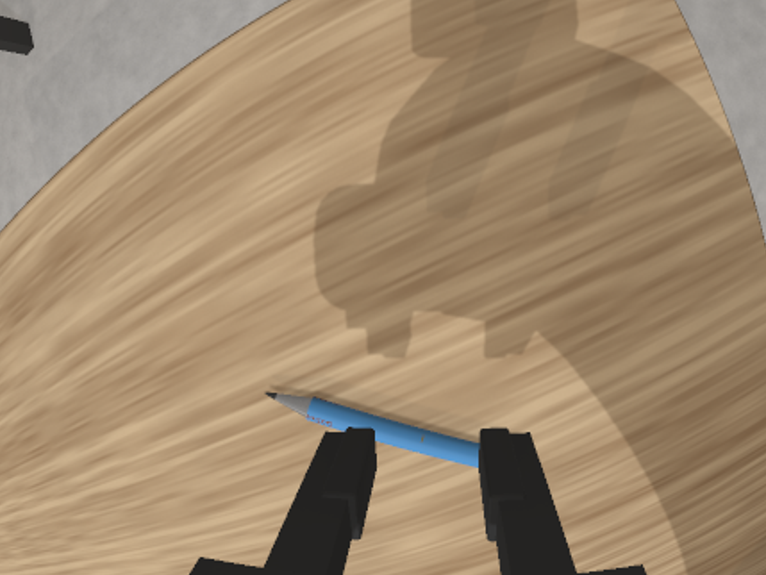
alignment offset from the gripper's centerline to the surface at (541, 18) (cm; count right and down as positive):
(4.3, -14.3)
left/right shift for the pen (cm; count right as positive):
-1.9
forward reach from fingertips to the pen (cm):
5.2
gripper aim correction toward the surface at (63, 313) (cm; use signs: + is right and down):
(-19.2, -2.1)
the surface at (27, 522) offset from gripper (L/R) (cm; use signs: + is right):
-31.1
